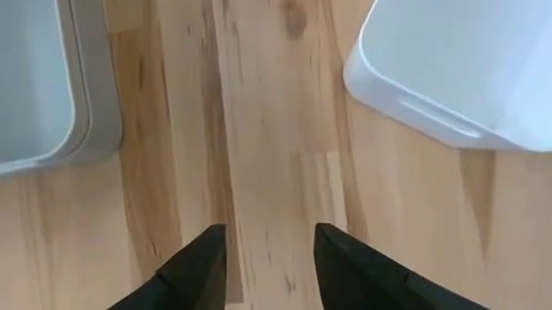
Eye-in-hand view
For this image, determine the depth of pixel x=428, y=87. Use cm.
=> It's roughly 31.9 centimeters from the lens.
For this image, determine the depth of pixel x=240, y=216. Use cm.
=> It's roughly 30.3 centimeters from the lens.
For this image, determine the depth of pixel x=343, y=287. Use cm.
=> It's roughly 8.4 centimeters from the lens.
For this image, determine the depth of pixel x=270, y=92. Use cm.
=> It's roughly 31.1 centimeters from the lens.
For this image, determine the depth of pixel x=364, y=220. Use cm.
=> It's roughly 30.8 centimeters from the lens.
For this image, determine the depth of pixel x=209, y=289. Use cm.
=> It's roughly 7.0 centimeters from the lens.
